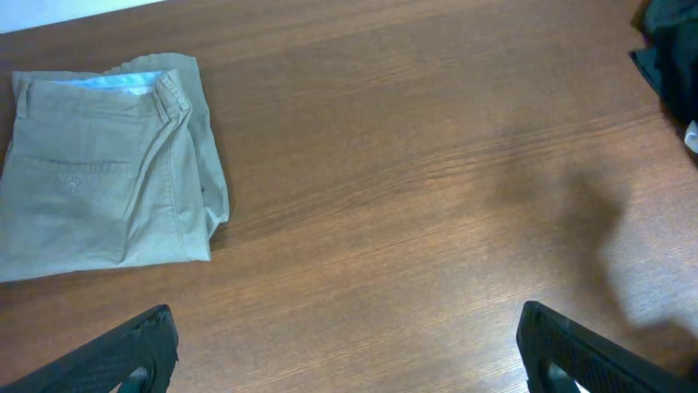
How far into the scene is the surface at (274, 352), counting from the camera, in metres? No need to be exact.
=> Around 0.42 metres
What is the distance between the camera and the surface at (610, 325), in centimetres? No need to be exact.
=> Around 44 centimetres
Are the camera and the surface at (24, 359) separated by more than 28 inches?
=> No
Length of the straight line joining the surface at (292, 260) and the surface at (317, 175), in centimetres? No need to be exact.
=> Around 12 centimetres
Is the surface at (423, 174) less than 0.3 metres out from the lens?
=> No
